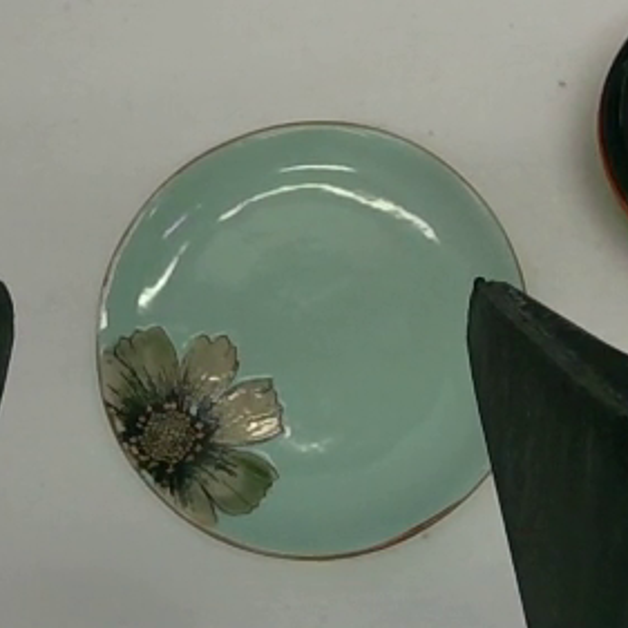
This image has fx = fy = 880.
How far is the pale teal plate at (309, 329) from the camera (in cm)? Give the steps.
Physical span ≈ 20.2 cm
Edges: (266, 552), (337, 124)
Span in pixels = sqrt((337 - 266)^2 + (552 - 124)^2) = 434 px
Depth = focal length * physical span / span in pixels = 880 * 20.2 / 434 = 41.0 cm
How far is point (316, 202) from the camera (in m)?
0.431
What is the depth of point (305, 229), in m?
0.428
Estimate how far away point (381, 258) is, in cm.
41.6
